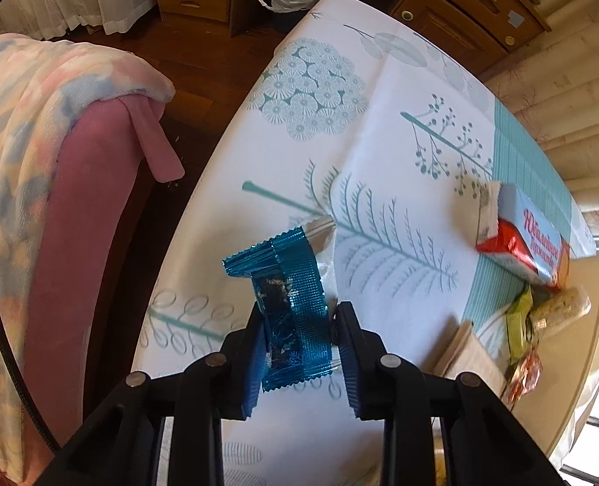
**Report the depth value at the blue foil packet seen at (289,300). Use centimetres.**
10.9 centimetres

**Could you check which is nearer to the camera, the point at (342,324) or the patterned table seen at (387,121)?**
The point at (342,324)

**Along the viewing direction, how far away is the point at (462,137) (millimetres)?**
187 millimetres

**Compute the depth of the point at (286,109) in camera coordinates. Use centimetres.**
15.3 centimetres

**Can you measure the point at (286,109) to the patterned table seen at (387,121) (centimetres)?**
7.2 centimetres

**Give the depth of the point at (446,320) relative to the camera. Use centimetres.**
17.2 centimetres

